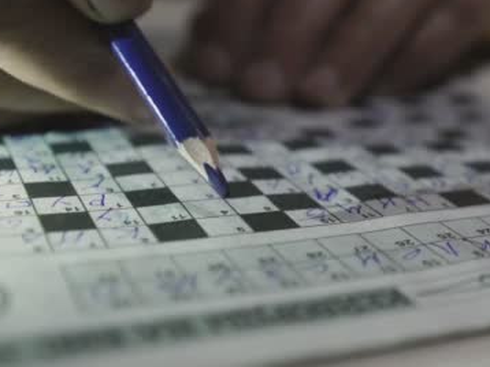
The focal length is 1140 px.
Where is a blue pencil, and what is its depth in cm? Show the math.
Pixel: (167, 103)
Edge pixels: (117, 25), (226, 196)
Size in pixels = √((226 − 117)² + (196 − 25)²) = 203 px
Physical size ≈ 4.0 cm
Depth = focal length × physical size / size in pixels = 1140 × 4.0 / 203 = 22.5 cm
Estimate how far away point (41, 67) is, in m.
0.230
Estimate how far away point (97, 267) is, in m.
0.189
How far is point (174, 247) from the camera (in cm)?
19.8
